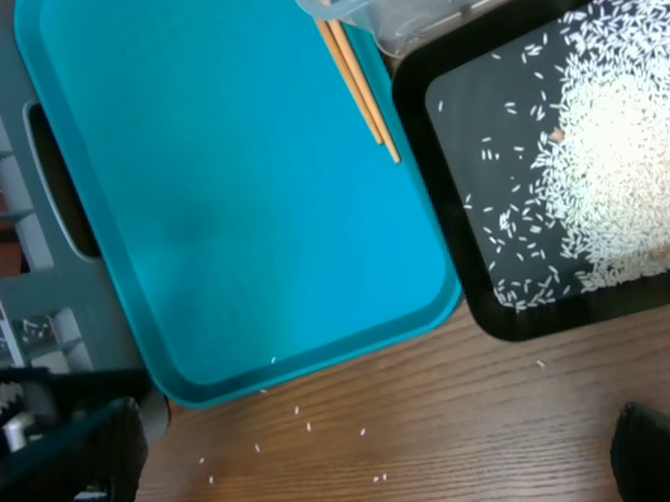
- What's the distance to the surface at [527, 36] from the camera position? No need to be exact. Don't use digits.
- twenty-nine centimetres
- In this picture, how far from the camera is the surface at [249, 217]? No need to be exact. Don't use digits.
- forty centimetres
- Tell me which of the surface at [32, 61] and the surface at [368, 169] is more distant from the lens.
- the surface at [32, 61]
